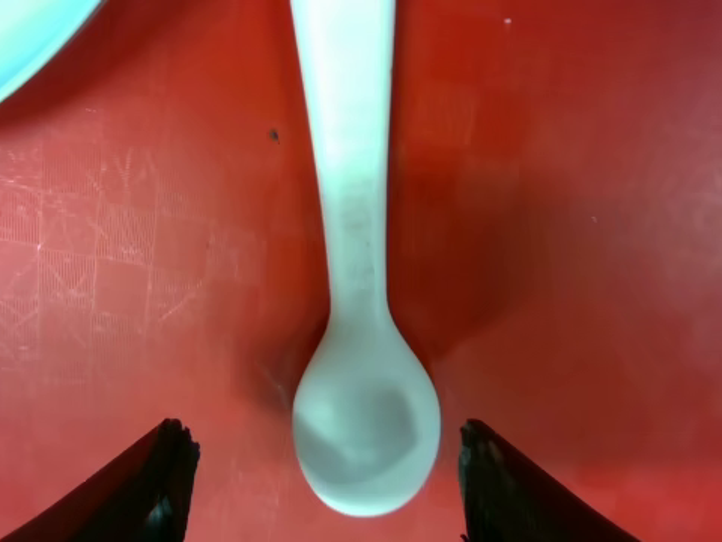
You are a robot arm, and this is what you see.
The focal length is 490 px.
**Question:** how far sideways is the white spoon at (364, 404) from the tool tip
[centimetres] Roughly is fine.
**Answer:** 1 right

